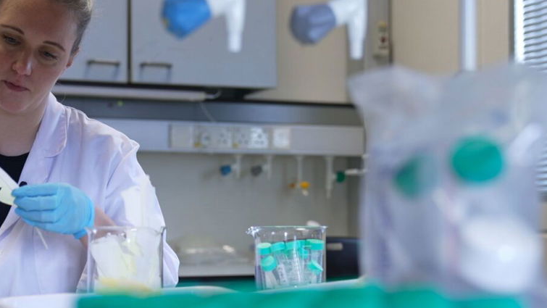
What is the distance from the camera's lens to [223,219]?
3.63 meters

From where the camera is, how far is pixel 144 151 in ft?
11.0

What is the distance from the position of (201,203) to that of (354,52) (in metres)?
2.77

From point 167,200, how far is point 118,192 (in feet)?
5.24

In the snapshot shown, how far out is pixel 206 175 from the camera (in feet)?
11.9

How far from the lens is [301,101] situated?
3.64m

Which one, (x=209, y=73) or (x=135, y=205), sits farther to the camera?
(x=209, y=73)

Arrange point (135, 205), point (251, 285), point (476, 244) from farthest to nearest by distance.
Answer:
point (251, 285), point (135, 205), point (476, 244)

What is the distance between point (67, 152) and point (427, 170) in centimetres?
146

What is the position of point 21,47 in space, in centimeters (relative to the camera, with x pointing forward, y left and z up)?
(185, 56, 24)

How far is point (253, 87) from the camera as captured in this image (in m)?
3.37

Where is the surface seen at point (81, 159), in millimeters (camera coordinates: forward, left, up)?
(1969, 452, -14)

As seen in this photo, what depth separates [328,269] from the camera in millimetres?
2896

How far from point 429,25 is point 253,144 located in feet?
2.92

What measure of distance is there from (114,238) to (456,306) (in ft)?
2.37

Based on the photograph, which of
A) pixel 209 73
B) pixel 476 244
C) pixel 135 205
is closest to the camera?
pixel 476 244

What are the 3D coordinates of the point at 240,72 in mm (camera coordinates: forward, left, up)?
(3316, 129, 322)

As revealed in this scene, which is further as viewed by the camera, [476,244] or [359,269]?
[359,269]

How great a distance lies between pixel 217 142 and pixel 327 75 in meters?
0.62

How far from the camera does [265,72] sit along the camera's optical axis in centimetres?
336

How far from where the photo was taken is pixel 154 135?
329cm

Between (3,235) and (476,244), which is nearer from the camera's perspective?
(476,244)

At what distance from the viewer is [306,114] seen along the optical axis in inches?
143
